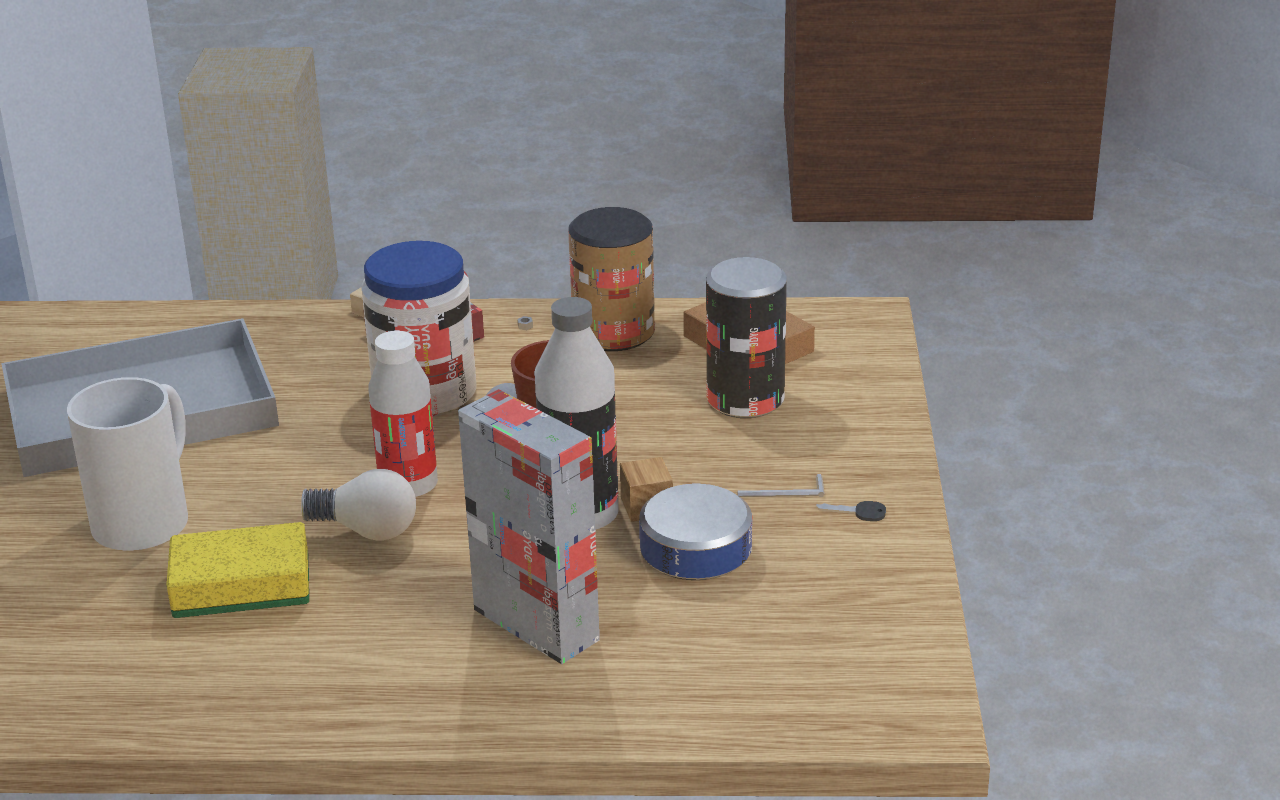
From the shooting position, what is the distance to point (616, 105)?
461.8 cm

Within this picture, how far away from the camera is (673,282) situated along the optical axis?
153.18 inches

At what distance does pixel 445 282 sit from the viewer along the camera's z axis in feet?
5.439

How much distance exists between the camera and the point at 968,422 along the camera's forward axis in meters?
3.443

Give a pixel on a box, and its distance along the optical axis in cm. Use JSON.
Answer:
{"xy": [531, 524], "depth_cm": 138.7}

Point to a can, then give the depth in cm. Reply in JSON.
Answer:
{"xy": [614, 274], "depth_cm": 175.8}

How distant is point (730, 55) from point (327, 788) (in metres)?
3.686

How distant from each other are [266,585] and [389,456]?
0.163 metres

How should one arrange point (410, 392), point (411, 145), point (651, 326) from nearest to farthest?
point (410, 392)
point (651, 326)
point (411, 145)

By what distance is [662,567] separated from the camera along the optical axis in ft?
4.958

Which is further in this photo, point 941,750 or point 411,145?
point 411,145

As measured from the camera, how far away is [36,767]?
4.458ft

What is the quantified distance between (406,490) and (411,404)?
0.070m

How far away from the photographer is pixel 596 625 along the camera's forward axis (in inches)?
56.82

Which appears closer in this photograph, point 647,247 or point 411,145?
point 647,247

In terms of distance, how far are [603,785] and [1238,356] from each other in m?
2.528

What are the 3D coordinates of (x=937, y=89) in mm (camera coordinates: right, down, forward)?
(576, -601, 3935)

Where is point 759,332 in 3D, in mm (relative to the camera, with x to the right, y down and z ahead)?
(97, -55, 1656)

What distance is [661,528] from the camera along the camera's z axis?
1509 mm
